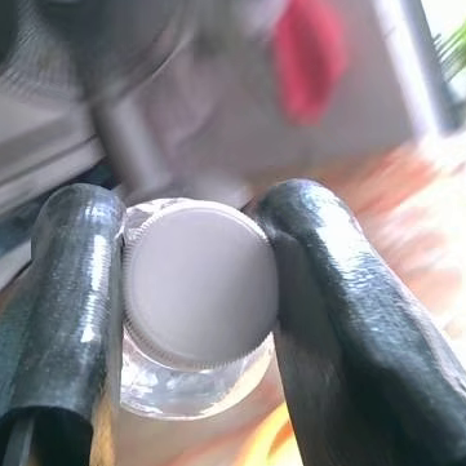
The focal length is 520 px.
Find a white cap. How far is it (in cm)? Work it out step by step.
Position in the image: (199, 269)
Endpoints: (200, 202), (200, 368)
Size in pixels = 368 - 202 = 166 px
Physical size: about 2.7 cm
Depth = focal length * physical size / size in pixels = 520 * 2.7 / 166 = 8.5 cm
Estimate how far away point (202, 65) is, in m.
1.096
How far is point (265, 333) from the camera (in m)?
0.085
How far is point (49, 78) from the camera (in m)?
0.769
